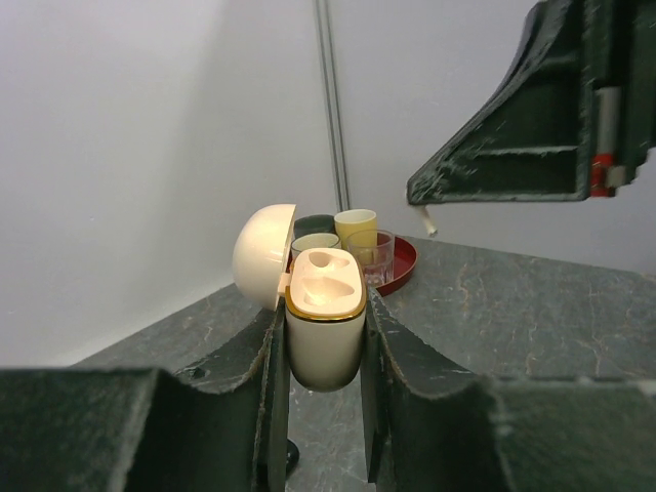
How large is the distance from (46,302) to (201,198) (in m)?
0.30

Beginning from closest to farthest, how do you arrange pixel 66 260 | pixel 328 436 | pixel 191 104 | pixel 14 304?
1. pixel 328 436
2. pixel 14 304
3. pixel 66 260
4. pixel 191 104

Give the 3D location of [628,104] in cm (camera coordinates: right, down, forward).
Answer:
(12.4, -6.1, 16.8)

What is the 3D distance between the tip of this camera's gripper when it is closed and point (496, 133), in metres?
0.12

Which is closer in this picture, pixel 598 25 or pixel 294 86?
pixel 598 25

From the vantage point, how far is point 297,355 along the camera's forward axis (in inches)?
4.53

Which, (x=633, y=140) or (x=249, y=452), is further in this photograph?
(x=633, y=140)

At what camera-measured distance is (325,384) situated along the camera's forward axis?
118 millimetres

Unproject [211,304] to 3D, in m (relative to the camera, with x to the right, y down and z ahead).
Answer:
(-0.222, 0.103, 0.728)

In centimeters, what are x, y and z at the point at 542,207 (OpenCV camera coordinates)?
(39.1, -7.6, 74.8)

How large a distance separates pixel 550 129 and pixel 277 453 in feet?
0.60

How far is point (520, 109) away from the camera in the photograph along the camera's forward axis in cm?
19.0

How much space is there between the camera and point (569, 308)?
0.58 m

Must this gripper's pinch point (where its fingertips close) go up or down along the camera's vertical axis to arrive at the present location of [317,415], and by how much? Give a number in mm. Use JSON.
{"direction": "down", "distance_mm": 170}

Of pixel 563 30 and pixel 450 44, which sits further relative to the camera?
pixel 450 44

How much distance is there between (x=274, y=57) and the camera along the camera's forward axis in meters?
0.84

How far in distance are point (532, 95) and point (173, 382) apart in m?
0.20

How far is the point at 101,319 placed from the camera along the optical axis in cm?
65.8

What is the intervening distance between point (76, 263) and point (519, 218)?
0.78m

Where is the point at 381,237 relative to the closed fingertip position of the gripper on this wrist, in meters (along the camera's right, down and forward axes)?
(0.092, -0.039, 0.607)

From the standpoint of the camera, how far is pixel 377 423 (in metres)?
0.09

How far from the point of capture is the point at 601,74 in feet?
0.55

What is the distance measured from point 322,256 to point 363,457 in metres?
0.33

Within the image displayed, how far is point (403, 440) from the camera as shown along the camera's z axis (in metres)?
0.06

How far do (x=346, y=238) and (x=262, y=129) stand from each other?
1.018 ft

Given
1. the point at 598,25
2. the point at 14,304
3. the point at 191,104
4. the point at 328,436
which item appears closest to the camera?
the point at 598,25

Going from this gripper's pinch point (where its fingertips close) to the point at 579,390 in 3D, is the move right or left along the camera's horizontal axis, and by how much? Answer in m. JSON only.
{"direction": "right", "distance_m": 0.022}
